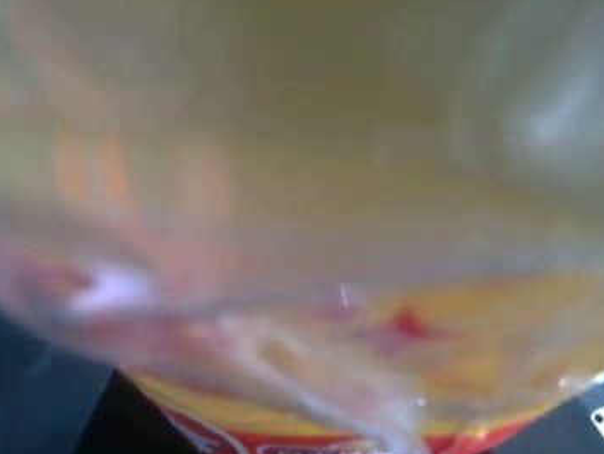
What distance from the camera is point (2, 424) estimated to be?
23.8 cm

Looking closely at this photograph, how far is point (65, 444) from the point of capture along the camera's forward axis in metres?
0.237

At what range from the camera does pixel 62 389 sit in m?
0.247

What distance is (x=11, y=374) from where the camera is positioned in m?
0.248
